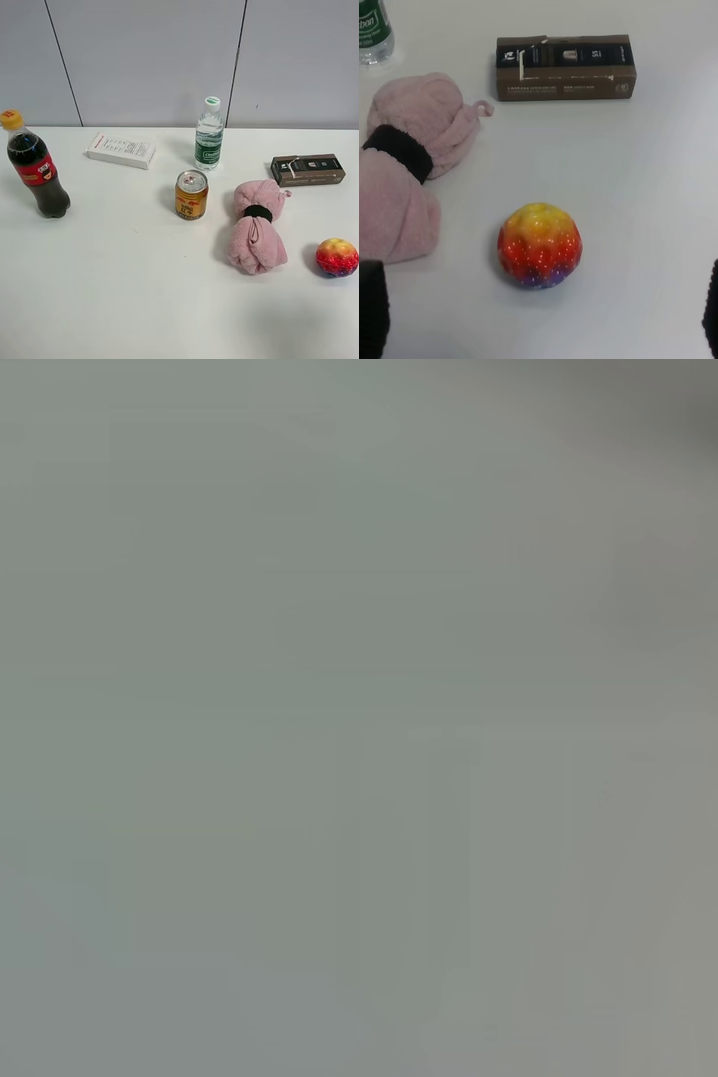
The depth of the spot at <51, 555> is 19 inches.
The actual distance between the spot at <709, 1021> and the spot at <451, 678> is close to 4 inches.
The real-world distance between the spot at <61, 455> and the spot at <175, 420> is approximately 1 inch.
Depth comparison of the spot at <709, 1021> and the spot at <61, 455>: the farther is the spot at <61, 455>.
